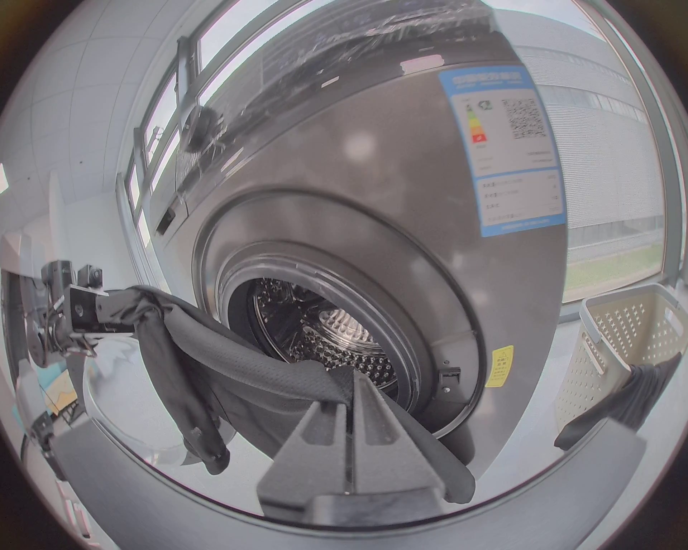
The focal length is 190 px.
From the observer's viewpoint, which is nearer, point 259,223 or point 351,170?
point 351,170

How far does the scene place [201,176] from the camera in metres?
0.168

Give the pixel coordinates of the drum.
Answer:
[323, 334]

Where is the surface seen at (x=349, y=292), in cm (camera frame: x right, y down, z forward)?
(0.5, 1.5, 16.5)

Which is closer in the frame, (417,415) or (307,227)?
(307,227)

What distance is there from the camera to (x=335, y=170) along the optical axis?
0.400 feet

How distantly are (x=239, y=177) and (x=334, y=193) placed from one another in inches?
4.05

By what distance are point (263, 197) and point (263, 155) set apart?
3.8 centimetres

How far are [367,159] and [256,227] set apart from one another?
0.421 ft

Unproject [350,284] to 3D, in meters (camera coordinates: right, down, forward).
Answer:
(0.005, 0.009, 0.164)

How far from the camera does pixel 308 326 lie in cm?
60.2

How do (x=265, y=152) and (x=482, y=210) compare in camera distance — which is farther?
(x=265, y=152)

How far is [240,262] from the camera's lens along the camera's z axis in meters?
0.210

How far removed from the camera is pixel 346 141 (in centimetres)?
11.1

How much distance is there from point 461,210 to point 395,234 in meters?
0.047

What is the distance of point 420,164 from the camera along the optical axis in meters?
0.101

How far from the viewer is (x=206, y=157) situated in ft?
0.496

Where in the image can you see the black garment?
(237, 358)

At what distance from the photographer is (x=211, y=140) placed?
140mm
